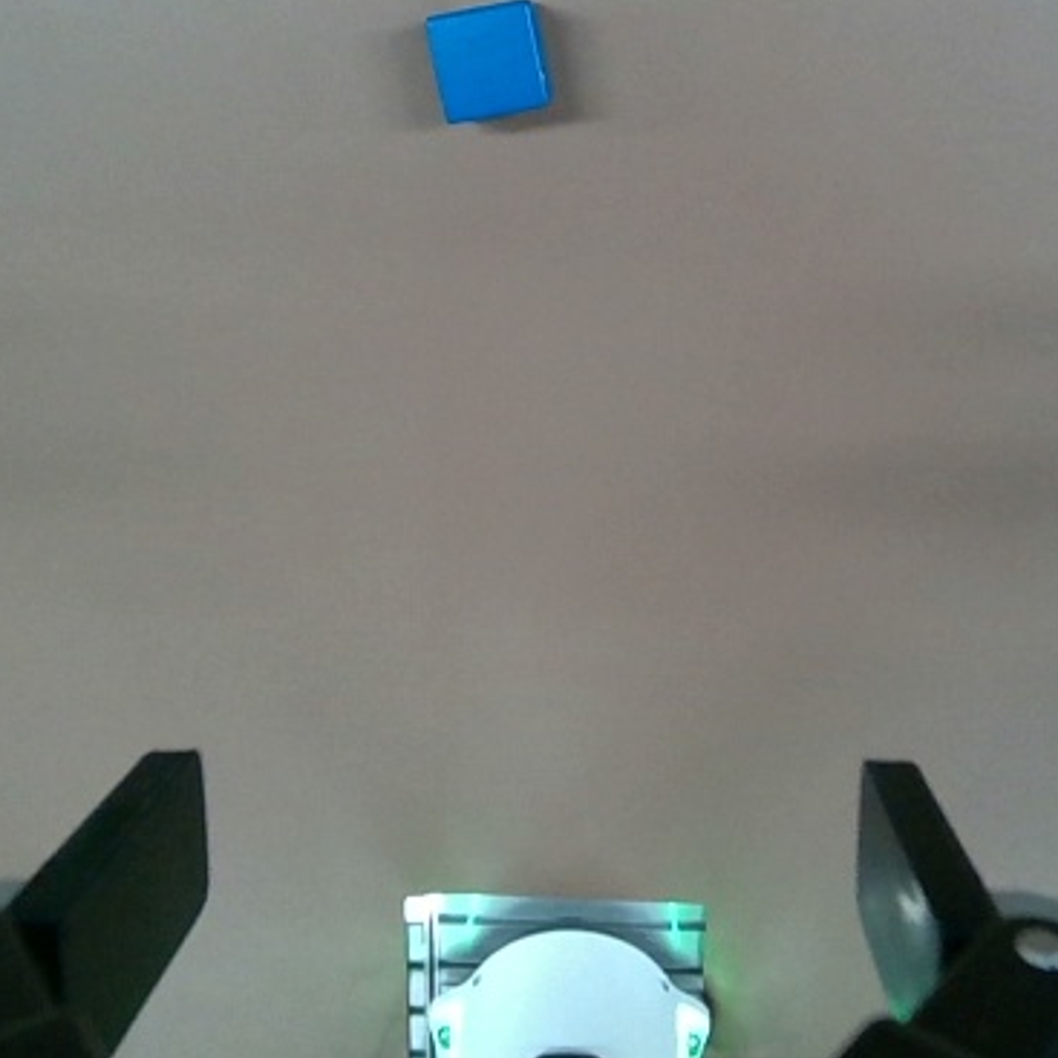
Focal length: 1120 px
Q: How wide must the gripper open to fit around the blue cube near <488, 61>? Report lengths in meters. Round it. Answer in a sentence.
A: My estimate is 0.05 meters.
